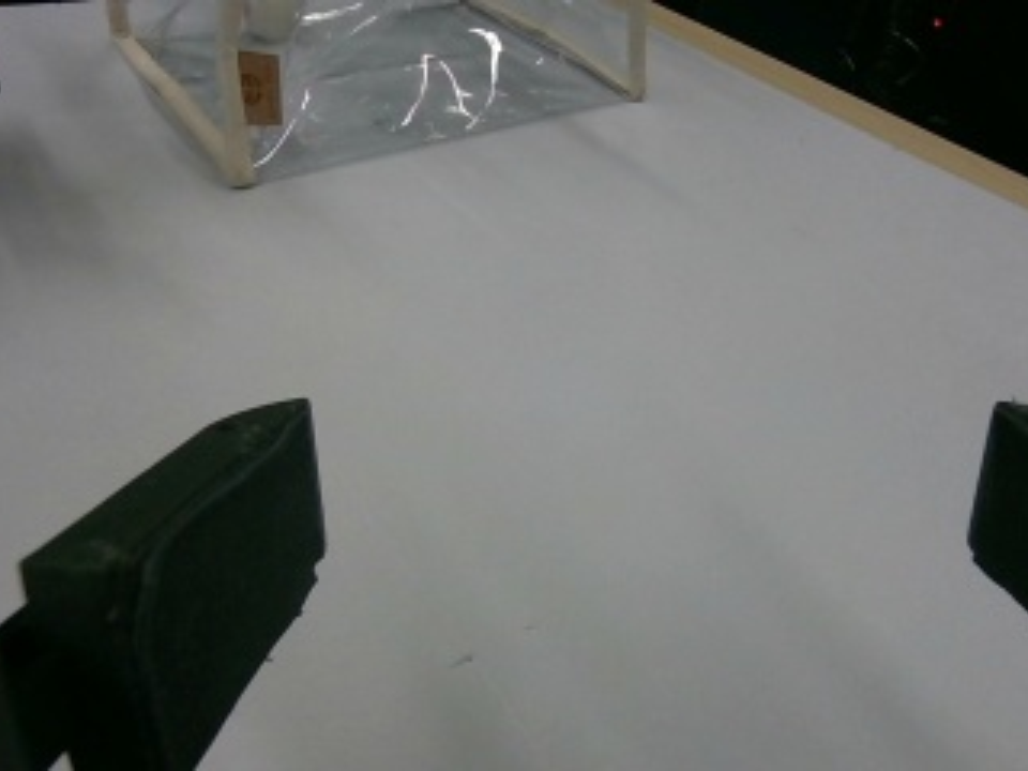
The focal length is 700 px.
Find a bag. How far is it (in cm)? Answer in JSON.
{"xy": [390, 62], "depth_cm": 44.4}
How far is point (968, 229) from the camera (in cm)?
35.6
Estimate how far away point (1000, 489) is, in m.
0.09
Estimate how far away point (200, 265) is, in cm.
28.0
